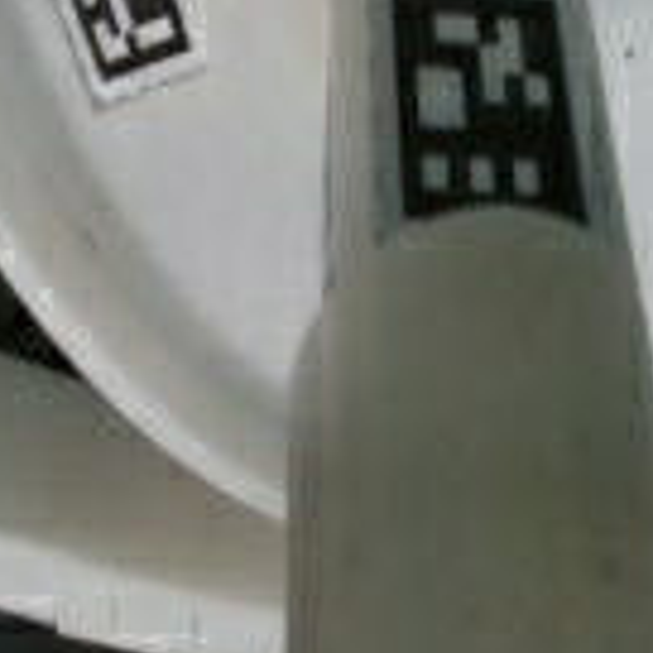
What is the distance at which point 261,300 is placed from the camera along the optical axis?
0.587 feet

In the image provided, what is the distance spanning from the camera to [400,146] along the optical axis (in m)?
0.081

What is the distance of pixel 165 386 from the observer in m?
0.180

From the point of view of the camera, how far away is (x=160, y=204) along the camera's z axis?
168 millimetres

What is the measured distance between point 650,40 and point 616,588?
3.64 inches

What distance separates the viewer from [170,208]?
16.9 cm

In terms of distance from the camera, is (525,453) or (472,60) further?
(472,60)

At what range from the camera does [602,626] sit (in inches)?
2.38

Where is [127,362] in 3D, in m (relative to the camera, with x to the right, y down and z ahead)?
(-0.045, 0.005, 0.177)

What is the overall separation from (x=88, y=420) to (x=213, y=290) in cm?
4.8

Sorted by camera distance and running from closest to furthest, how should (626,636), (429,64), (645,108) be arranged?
(626,636) < (429,64) < (645,108)

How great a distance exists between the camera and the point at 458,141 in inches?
3.24

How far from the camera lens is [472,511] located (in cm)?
6.4

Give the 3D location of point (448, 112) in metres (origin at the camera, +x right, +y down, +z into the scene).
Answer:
(0.014, -0.013, 0.083)

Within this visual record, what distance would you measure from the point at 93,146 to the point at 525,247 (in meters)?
0.114

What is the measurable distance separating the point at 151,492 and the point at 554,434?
0.148 metres

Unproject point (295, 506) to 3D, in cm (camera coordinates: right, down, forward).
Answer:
(-0.3, 1.1, 8.1)

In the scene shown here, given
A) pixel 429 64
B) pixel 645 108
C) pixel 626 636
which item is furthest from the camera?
pixel 645 108

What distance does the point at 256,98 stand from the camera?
6.12 inches

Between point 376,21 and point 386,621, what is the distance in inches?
1.62

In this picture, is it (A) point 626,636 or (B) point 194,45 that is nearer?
(A) point 626,636

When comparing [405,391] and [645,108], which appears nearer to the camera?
[405,391]

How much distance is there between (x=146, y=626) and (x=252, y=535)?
0.029m
